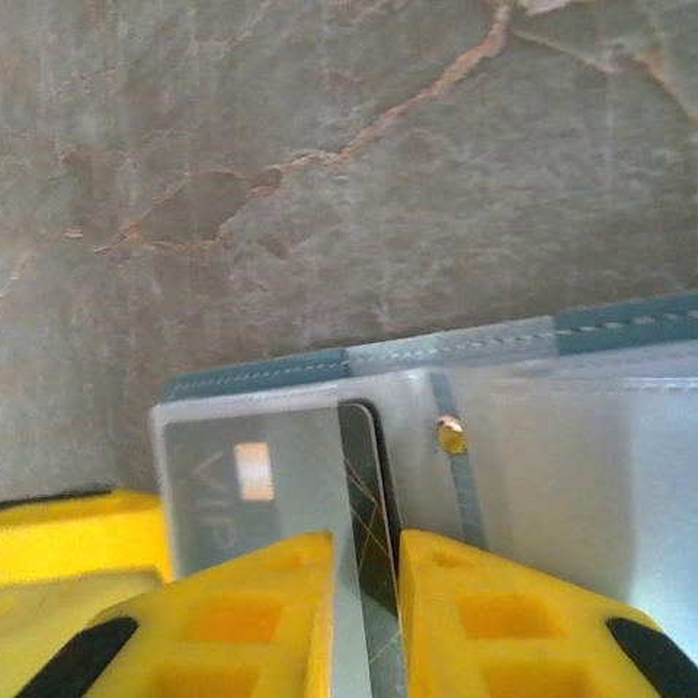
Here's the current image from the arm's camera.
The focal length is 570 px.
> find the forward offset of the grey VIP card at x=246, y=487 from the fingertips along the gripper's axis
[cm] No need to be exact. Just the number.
2
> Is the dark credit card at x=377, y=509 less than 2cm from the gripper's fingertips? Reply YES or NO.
YES
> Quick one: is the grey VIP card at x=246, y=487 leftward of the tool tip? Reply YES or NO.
YES
